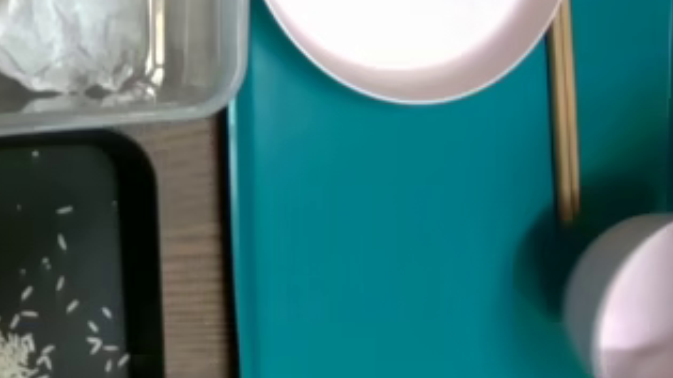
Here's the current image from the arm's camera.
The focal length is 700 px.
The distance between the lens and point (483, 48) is 0.382m.
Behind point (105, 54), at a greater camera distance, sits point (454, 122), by 0.099m.
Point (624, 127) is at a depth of 0.443m.
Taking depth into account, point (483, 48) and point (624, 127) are 0.119m apart.
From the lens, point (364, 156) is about 0.368m away.
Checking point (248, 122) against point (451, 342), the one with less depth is point (248, 122).
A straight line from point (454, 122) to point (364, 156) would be 0.057m long.
